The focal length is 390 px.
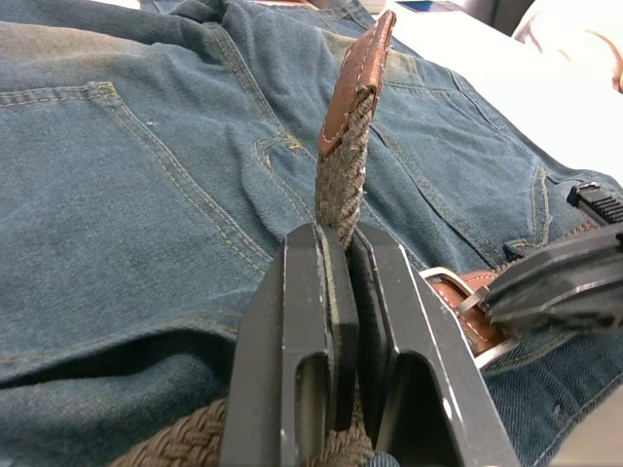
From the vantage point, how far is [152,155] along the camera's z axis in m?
0.21

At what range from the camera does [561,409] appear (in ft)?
0.54

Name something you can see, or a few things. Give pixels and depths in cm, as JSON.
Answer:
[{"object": "braided belt", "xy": [343, 171], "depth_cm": 8.9}]

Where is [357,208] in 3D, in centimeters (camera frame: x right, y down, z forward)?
(1.1, -0.5, 8.5)

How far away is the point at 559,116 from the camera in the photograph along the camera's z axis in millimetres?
471

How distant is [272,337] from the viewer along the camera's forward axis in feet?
0.20

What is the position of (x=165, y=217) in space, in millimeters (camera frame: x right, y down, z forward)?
(-66, -7, 178)

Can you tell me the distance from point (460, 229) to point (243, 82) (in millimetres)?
192

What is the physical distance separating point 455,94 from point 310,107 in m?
0.20

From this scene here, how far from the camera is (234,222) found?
7.32 inches

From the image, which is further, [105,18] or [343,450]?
[105,18]

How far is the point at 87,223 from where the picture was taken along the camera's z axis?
0.537 ft

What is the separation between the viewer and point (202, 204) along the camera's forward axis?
0.19m

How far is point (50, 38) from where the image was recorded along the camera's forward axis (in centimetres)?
24.0

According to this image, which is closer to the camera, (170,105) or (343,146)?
(343,146)

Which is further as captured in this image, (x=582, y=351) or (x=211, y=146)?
(x=211, y=146)

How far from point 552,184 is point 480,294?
21.2cm

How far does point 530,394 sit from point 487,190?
165mm
